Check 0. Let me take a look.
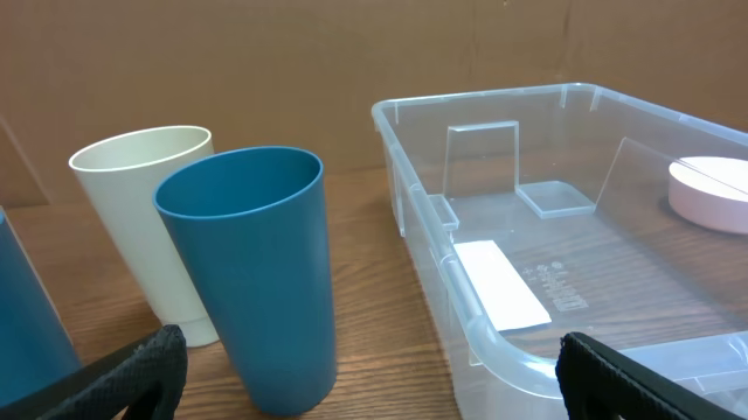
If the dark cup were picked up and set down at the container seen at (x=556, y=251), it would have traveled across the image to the right.
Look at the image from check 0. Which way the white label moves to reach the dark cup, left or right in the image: left.
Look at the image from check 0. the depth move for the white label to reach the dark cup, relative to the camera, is closer
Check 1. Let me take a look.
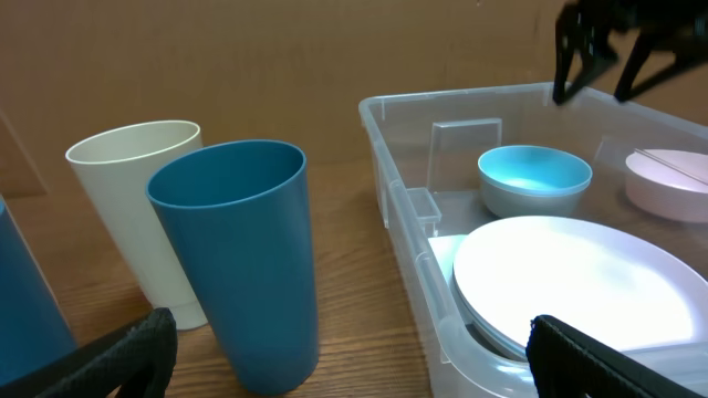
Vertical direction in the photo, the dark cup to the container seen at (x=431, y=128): up.
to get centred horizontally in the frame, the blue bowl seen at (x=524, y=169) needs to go left.
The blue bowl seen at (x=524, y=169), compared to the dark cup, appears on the right side in the image.
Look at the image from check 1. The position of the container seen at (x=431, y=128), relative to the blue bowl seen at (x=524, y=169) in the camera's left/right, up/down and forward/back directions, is 111 mm to the left, 53 mm up and 18 mm forward.
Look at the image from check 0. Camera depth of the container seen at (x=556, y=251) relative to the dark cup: farther.
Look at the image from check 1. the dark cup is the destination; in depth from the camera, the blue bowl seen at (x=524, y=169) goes closer
